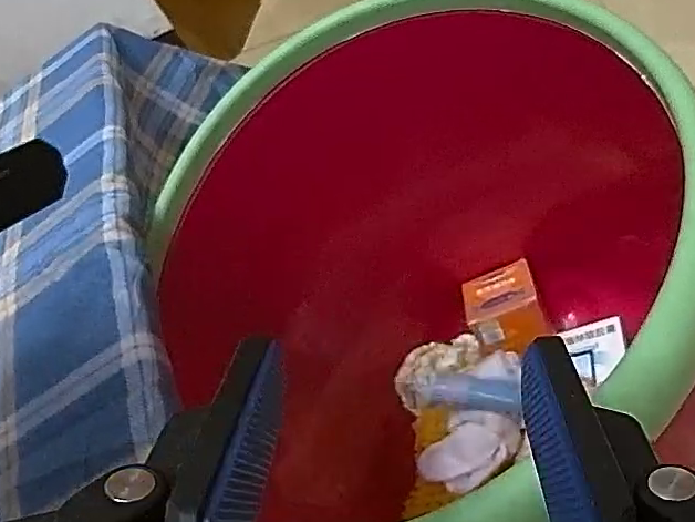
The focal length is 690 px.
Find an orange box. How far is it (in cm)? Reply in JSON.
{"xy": [500, 300], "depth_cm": 40.3}
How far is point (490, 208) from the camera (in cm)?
39.5
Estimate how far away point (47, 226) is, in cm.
28.4
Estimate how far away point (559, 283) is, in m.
0.435
